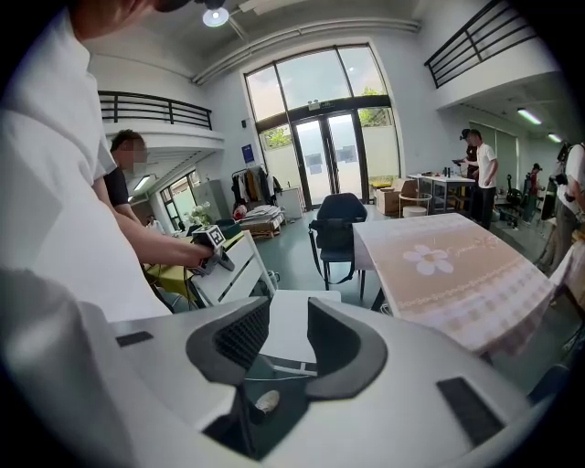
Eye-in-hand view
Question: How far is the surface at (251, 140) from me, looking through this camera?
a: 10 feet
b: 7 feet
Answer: a

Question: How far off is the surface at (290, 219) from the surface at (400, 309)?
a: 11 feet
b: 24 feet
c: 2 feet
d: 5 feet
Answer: a

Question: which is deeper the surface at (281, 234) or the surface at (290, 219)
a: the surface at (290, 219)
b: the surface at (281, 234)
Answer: a

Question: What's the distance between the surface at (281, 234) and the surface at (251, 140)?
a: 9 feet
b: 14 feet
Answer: a

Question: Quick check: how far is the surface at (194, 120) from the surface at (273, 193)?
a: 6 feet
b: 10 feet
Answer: b

